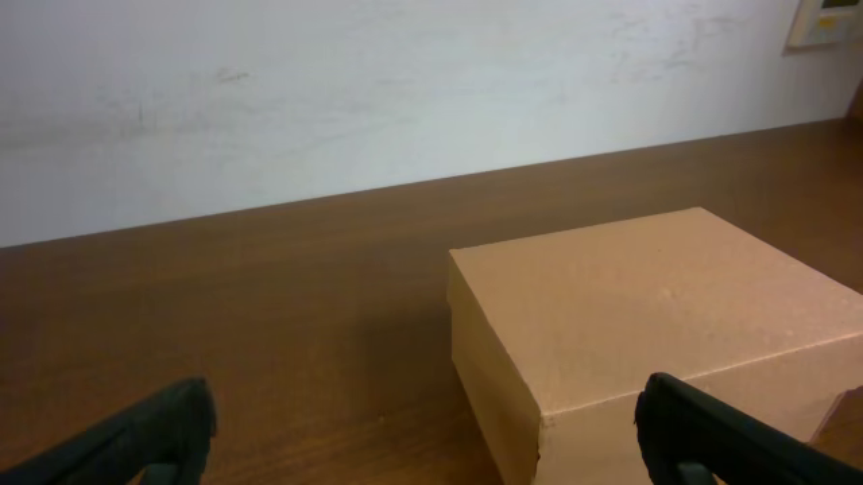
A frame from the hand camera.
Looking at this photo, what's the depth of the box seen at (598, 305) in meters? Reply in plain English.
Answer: Close to 0.232m.
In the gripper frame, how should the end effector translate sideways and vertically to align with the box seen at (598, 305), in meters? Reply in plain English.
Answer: Move the gripper 0.088m right and 0.059m down.
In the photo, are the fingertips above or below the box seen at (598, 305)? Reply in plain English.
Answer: In the photo, the fingertips are below the box seen at (598, 305).
